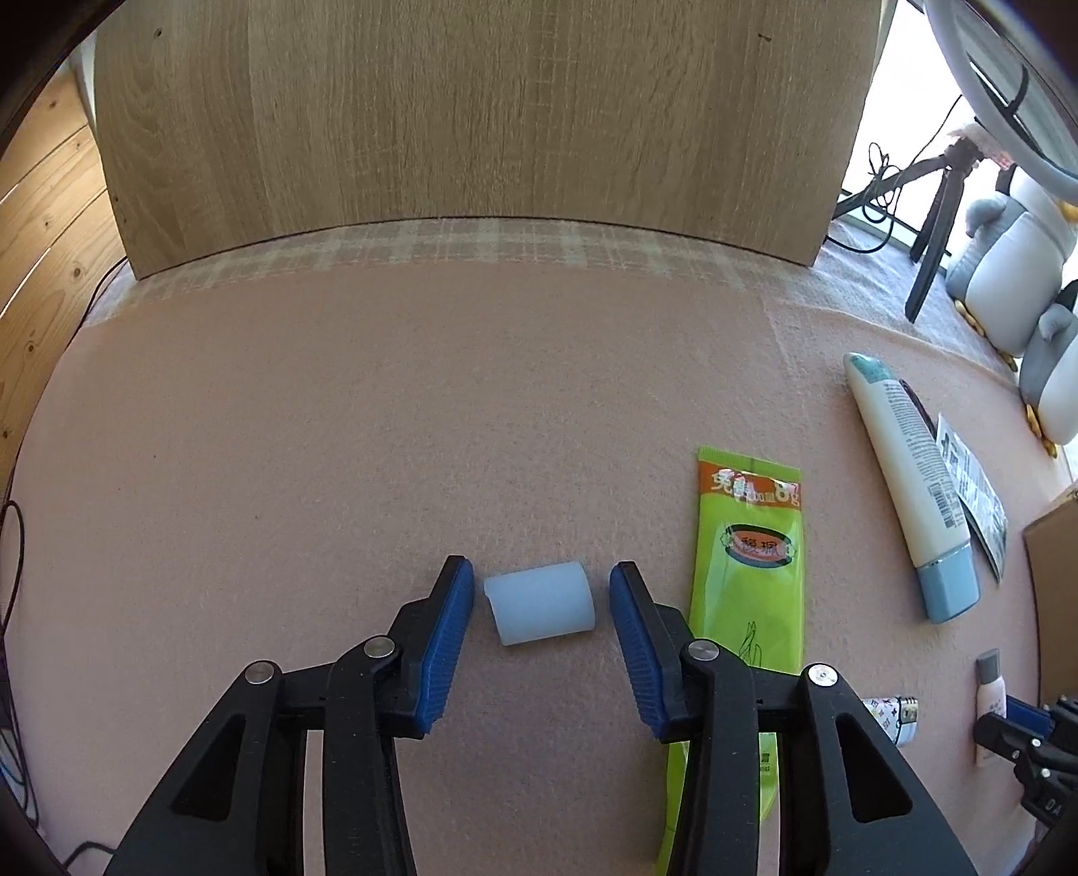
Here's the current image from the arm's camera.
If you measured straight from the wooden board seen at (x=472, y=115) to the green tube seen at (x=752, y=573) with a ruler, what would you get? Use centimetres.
Roughly 25.3 centimetres
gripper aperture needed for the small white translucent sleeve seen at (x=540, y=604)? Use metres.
Roughly 0.029 metres
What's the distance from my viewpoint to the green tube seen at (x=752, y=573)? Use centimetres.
Roughly 12.0 centimetres
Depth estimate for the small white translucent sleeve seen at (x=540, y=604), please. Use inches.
Roughly 4.5 inches
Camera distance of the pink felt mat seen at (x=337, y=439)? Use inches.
Roughly 5.8 inches
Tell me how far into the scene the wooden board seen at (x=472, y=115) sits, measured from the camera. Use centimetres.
Roughly 16.6 centimetres
